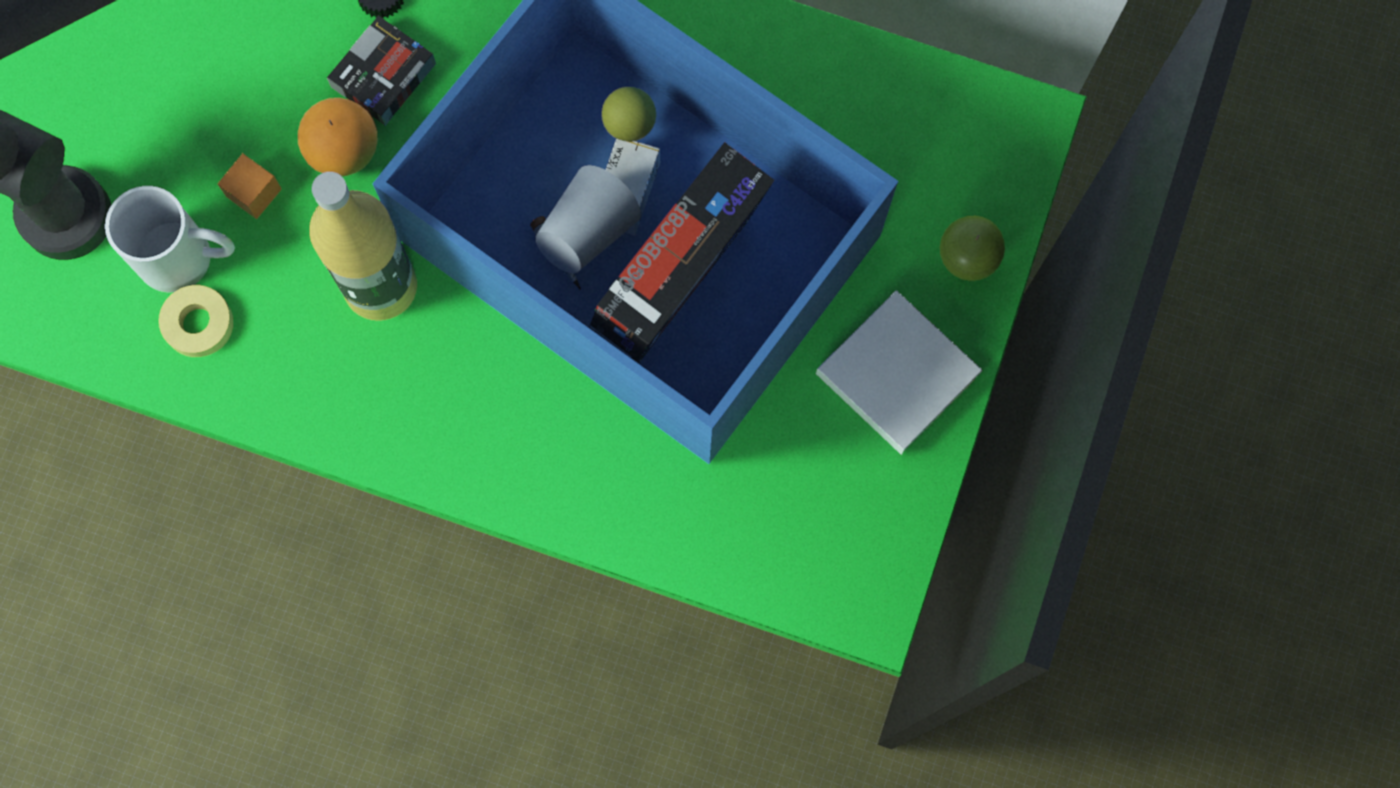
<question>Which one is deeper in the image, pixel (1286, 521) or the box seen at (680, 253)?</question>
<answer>pixel (1286, 521)</answer>
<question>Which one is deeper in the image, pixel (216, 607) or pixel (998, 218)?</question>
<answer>pixel (216, 607)</answer>
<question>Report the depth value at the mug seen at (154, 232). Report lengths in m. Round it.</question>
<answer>2.0</answer>
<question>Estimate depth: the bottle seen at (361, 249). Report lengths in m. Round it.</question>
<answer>1.8</answer>
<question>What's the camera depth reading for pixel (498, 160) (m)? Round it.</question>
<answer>2.1</answer>
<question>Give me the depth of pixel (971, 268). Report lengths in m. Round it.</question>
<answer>2.0</answer>
